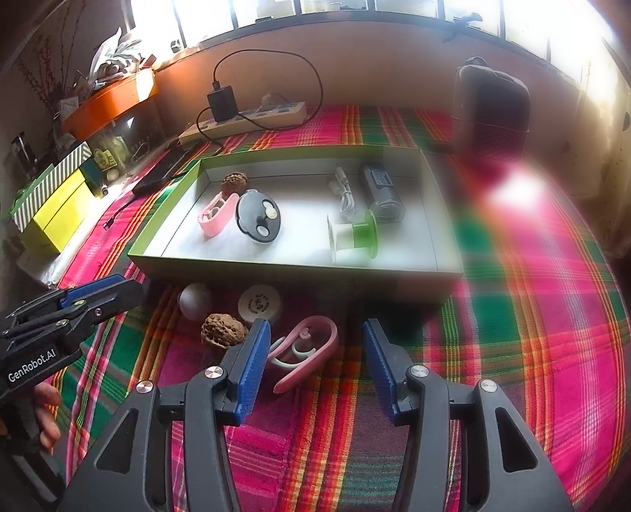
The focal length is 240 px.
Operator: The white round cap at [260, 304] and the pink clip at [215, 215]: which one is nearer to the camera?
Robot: The white round cap
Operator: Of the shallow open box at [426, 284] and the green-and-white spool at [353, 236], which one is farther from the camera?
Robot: The green-and-white spool
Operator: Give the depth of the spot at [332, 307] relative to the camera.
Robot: Roughly 15.0 cm
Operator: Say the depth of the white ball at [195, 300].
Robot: Roughly 14.0 cm
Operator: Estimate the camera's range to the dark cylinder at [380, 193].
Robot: Roughly 18.0 cm
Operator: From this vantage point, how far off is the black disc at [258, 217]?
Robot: Roughly 18.1 cm
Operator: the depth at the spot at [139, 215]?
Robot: Roughly 25.9 cm
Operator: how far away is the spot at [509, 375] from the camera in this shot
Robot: Roughly 10.2 cm
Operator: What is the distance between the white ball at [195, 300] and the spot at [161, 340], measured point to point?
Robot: Roughly 5.0 cm
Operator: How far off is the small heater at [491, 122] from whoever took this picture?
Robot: Roughly 18.4 cm
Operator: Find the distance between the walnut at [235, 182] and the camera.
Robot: Roughly 21.7 cm
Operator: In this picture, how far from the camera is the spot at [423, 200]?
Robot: Roughly 19.4 cm
